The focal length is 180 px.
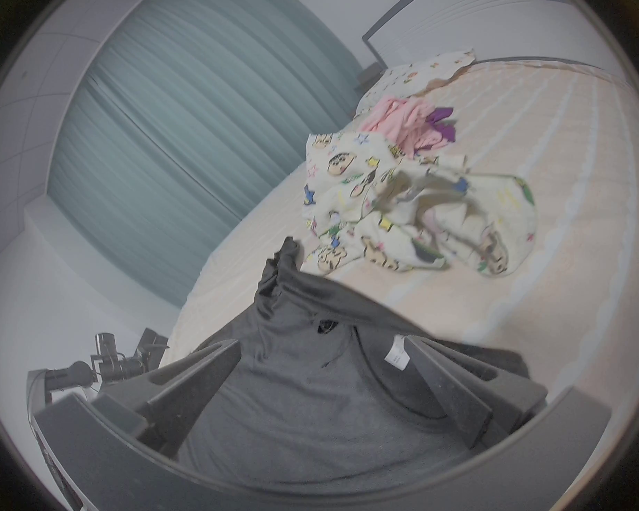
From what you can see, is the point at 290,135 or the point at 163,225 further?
the point at 163,225

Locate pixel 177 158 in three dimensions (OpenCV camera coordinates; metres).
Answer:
(-1.193, -0.810, 1.134)

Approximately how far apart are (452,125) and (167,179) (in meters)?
1.915

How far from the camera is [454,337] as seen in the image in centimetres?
11.5

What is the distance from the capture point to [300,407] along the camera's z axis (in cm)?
15.2

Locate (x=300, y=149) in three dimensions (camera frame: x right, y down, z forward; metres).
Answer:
(-0.153, -0.879, 1.351)

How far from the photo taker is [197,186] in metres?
1.310

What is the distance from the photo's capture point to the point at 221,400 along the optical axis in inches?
8.83

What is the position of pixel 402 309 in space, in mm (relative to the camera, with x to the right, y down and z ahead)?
(80, 52, 159)

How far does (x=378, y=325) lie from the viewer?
16.3cm

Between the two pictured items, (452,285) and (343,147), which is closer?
(452,285)

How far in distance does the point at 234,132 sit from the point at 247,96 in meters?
0.303

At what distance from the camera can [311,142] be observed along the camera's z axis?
0.330 metres

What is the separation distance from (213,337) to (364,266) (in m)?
0.383

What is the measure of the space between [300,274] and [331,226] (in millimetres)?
87

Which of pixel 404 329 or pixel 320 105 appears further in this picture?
pixel 320 105

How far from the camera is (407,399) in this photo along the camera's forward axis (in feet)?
0.351

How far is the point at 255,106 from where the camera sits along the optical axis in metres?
1.087

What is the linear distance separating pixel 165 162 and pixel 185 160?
0.198 metres

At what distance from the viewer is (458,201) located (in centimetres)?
12.8

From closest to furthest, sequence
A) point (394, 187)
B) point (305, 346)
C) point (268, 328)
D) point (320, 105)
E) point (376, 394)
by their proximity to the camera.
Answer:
point (376, 394)
point (394, 187)
point (305, 346)
point (268, 328)
point (320, 105)

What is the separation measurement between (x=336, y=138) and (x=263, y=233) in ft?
1.399

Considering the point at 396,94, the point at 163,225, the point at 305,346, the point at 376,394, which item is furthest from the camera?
the point at 163,225
